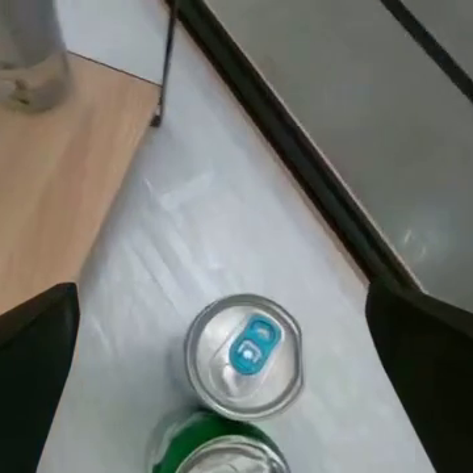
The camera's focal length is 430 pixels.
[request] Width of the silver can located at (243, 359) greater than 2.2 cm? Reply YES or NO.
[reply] YES
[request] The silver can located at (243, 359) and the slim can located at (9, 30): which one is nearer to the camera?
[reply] silver can
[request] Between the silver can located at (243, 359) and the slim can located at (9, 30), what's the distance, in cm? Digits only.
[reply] 20.0
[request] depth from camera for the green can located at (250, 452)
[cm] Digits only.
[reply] 17.4
